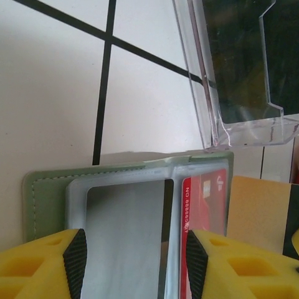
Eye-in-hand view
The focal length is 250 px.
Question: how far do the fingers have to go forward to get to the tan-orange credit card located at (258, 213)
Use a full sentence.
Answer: The remaining forward travel before the fingers are even with the tan-orange credit card located at (258, 213) is 6.2 centimeters.

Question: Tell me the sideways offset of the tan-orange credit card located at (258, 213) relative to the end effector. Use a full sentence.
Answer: The left-right offset of the tan-orange credit card located at (258, 213) with respect to the end effector is 8.4 centimeters right.

